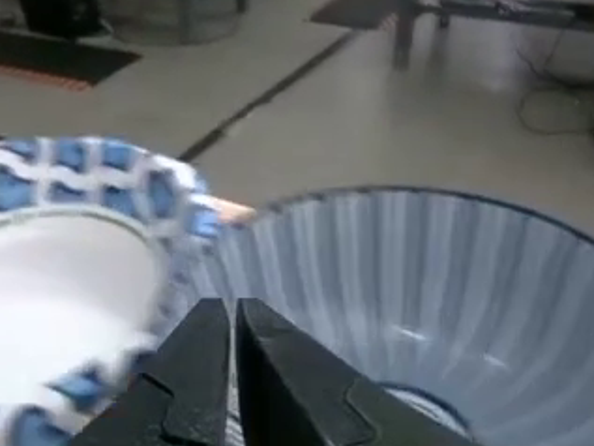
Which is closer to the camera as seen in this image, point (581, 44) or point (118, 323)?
point (118, 323)

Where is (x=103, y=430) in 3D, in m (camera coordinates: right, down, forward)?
(-0.020, 0.021, 0.061)

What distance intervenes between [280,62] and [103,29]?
1.29 m

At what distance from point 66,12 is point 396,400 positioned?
3.97m

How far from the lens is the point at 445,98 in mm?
2759

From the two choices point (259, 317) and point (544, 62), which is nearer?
point (259, 317)

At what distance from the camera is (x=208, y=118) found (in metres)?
2.66

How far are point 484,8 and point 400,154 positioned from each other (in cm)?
91.8

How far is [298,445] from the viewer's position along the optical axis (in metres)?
0.07

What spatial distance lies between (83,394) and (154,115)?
264.3 cm

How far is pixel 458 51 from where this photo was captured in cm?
313.9

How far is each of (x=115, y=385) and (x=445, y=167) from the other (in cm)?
222.6

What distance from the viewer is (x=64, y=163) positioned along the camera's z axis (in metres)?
0.29

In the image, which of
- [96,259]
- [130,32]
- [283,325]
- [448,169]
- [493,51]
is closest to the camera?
[283,325]

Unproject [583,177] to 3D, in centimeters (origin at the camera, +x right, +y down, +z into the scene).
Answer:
(93.8, -15.2, 225.3)

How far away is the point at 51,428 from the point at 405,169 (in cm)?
220.3

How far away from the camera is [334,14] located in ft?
12.05

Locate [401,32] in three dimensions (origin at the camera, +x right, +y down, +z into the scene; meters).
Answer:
(0.478, -0.900, 3.052)

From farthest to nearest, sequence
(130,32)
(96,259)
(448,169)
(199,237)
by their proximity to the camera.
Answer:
(130,32), (448,169), (96,259), (199,237)

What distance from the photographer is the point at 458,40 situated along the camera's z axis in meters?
3.25

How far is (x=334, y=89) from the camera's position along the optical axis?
2868 mm

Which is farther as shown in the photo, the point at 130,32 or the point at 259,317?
the point at 130,32

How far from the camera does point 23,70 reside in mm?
3201
